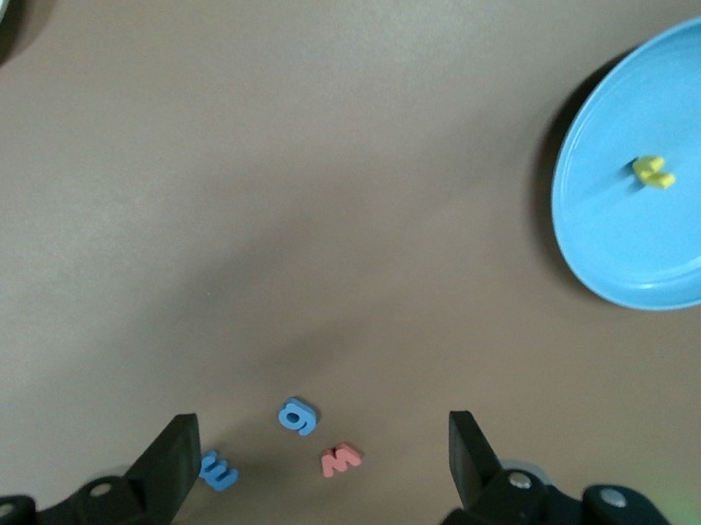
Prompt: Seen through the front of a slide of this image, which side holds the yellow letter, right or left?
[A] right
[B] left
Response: A

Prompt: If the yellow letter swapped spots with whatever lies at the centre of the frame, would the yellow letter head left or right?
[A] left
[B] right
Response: A

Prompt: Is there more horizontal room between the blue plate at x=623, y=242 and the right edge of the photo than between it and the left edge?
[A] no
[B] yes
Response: A

